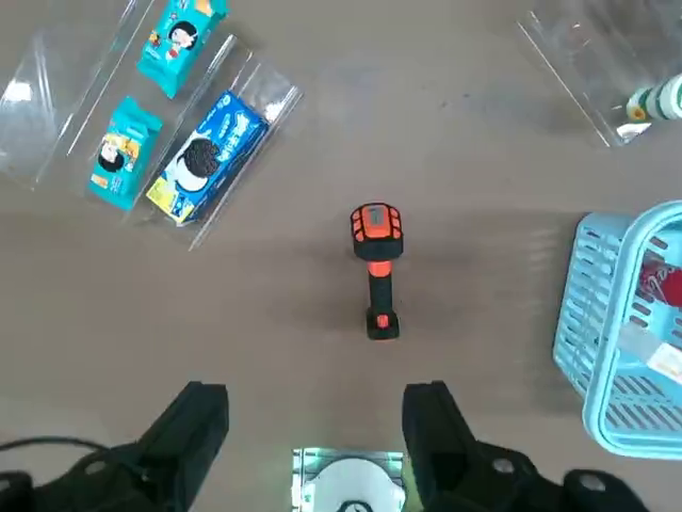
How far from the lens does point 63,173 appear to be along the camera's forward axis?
0.62 meters

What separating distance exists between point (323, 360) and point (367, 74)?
0.45m

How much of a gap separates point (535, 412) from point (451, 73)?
22.61 inches

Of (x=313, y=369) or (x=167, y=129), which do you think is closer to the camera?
(x=167, y=129)

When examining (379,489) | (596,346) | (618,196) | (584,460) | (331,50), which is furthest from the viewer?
(584,460)

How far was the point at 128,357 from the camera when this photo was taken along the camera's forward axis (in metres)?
0.70

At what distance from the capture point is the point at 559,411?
0.71 meters

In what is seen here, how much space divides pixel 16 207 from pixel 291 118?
17.85 inches

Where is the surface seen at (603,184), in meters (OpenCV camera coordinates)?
(0.389, -0.115, 0.613)

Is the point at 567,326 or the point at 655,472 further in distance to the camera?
the point at 655,472

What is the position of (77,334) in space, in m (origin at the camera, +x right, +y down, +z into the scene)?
(-0.451, 0.125, 0.690)

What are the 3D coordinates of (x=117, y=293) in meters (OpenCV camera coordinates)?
(-0.371, 0.055, 0.670)

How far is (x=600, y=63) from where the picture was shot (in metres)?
0.57

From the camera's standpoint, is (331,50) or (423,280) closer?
(331,50)

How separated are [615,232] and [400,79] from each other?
0.35m

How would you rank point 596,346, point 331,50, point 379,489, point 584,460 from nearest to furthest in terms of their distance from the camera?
point 596,346 → point 331,50 → point 379,489 → point 584,460

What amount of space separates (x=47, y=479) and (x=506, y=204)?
95.3 cm

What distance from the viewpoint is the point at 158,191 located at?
1.785ft

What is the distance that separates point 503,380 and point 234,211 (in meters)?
0.52

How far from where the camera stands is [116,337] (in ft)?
2.26

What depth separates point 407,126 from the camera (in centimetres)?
59.8

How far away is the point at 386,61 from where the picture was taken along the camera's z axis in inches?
22.71

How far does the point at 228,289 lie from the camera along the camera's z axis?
0.67 meters
